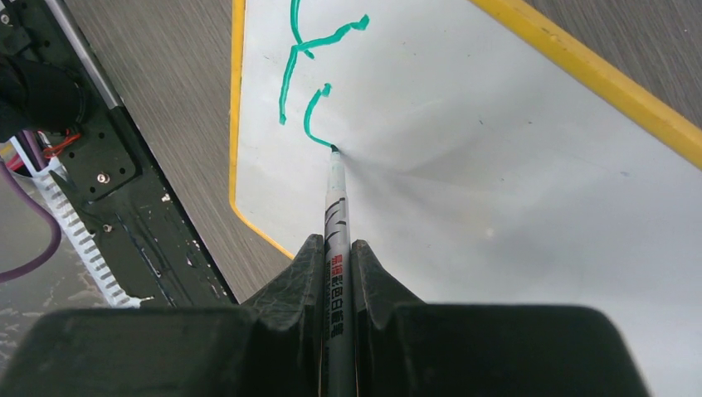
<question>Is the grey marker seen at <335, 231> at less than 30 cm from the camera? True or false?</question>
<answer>true</answer>
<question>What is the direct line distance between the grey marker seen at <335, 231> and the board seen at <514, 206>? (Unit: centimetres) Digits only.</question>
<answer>7.2</answer>
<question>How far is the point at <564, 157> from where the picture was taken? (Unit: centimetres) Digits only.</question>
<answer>11.7</answer>
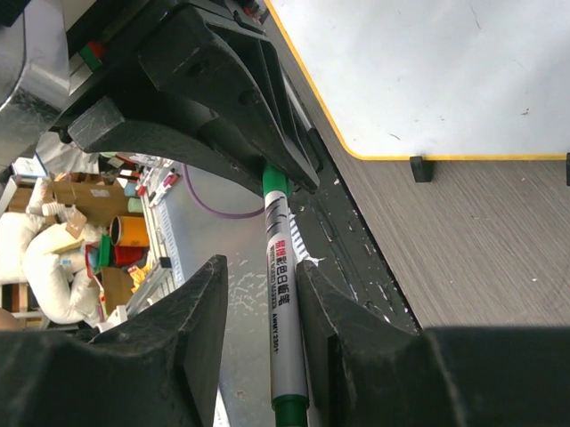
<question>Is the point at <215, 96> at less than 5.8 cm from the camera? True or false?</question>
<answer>false</answer>
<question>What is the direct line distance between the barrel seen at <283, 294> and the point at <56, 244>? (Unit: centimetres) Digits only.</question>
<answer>328.9</answer>
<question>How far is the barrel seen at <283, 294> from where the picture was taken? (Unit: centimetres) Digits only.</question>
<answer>12.6</answer>
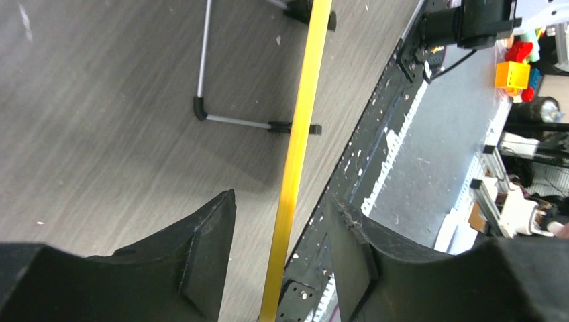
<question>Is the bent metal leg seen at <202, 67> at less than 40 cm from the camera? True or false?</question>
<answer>true</answer>
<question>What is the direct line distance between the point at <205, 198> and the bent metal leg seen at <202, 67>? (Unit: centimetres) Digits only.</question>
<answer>14.4</answer>
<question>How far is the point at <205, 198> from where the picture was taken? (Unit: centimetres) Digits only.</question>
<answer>33.2</answer>
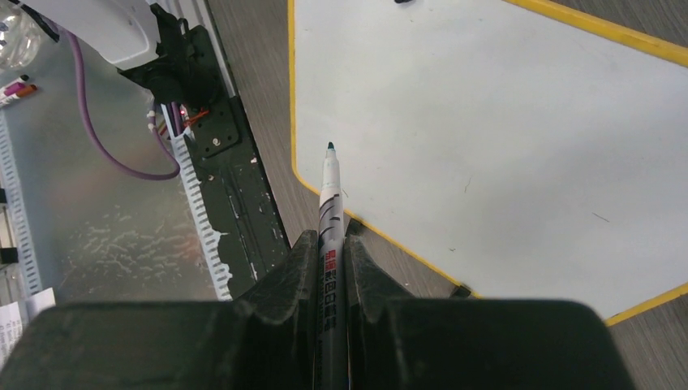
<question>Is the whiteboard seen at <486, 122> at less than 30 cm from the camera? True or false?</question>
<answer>true</answer>
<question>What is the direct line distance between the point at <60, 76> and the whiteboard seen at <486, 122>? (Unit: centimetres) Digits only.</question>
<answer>73.7</answer>
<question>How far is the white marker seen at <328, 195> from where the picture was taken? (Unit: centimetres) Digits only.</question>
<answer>15.1</answer>
